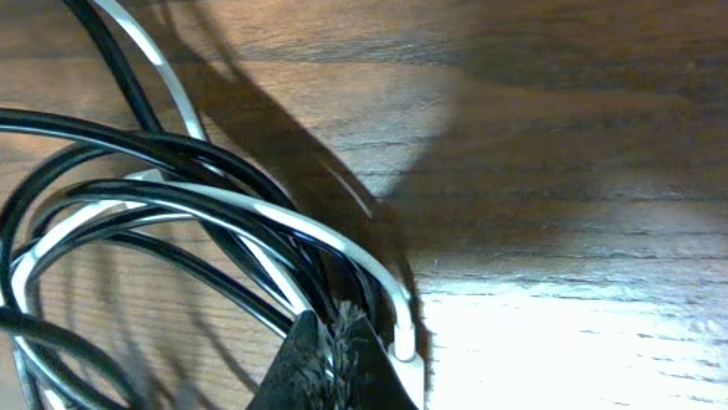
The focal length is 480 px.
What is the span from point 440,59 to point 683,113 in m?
0.039

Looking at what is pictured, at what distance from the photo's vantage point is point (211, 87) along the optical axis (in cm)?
11.0

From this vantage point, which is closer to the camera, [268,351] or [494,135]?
[494,135]

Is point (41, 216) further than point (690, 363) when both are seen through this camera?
Yes

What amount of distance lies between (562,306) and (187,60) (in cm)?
9.8

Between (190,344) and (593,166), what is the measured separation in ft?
0.403

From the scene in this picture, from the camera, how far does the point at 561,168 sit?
8.8 centimetres

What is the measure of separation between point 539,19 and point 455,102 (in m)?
0.019

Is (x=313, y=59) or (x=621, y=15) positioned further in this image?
(x=313, y=59)

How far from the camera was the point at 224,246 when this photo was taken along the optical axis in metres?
0.106

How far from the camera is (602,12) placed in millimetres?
77

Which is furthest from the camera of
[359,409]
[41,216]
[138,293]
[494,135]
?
[138,293]

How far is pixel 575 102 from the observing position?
83 millimetres

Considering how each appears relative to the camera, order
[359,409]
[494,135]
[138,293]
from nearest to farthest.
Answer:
[359,409]
[494,135]
[138,293]

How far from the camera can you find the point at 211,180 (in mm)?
102

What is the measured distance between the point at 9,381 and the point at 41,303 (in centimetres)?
8.2

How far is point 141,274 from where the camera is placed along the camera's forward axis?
0.144 metres

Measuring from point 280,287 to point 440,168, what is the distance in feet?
0.141

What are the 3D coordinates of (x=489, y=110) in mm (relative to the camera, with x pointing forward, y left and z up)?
(89, -23, 17)

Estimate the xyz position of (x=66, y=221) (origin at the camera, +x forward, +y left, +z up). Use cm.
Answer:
(11.5, 7.6, -0.4)

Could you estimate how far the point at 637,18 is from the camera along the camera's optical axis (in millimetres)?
76

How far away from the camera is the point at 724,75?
0.075 meters

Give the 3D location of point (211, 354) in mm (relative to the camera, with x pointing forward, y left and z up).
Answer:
(144, 47, -46)
